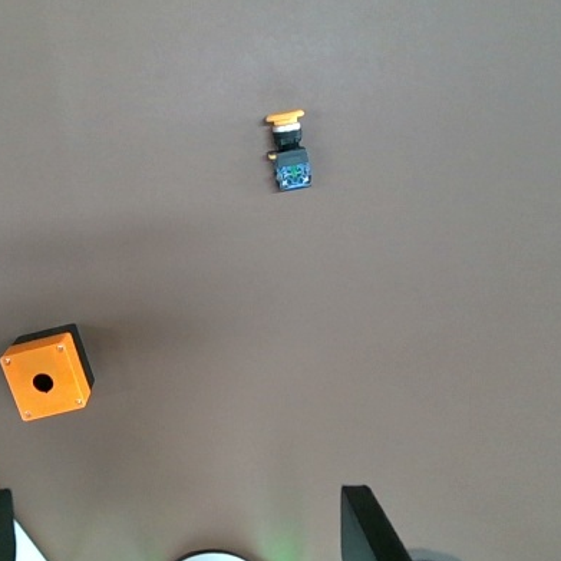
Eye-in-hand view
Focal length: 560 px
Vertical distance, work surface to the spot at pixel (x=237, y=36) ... 0 cm
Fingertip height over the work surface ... 46 cm
